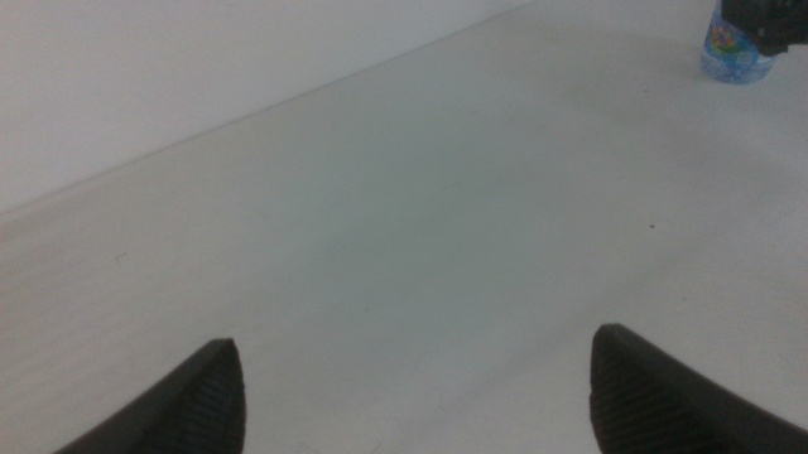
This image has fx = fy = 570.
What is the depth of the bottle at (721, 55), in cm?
58.0
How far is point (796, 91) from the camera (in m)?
0.544
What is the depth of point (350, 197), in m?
0.502
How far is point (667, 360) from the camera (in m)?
0.100
